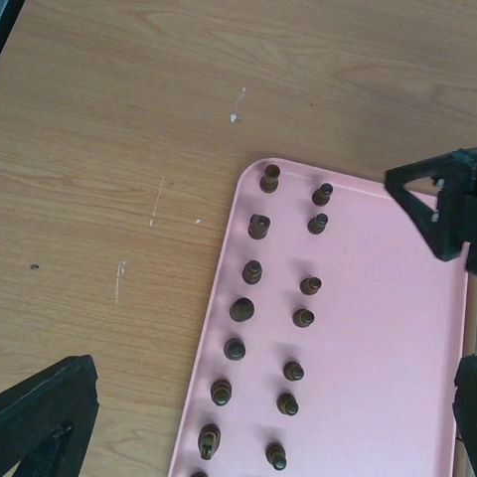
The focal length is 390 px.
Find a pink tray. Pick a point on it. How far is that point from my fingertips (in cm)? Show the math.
Where the fingertips would meet: at (276, 380), depth ≈ 9.5 cm
Pink tray: at (378, 353), depth ≈ 33.3 cm
Forward = object depth − fingertip depth = 33.3 − 9.5 = 23.8 cm
Right of the fingertips ≈ 8.9 cm
Down from the fingertips ≈ 6.2 cm
Total distance = √(forward² + right² + down²) = √(23.8² + 8.9² + 6.2²) = 26.2 cm
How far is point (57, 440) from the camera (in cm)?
8.2
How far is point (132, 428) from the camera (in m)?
0.297
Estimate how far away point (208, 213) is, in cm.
34.5
